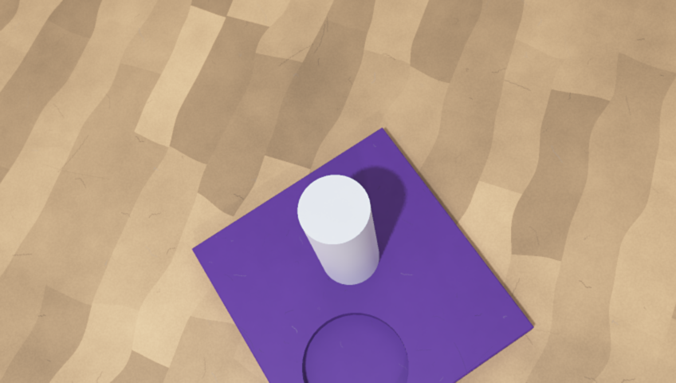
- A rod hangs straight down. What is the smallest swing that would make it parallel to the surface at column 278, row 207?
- Approximately 90 deg.
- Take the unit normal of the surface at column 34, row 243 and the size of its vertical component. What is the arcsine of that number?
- Approximately 90 deg.
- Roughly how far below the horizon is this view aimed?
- Approximately 69 deg.
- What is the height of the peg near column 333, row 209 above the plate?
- Approximately 6.5 centimetres.
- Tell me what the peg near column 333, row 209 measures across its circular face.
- Approximately 2.6 centimetres.
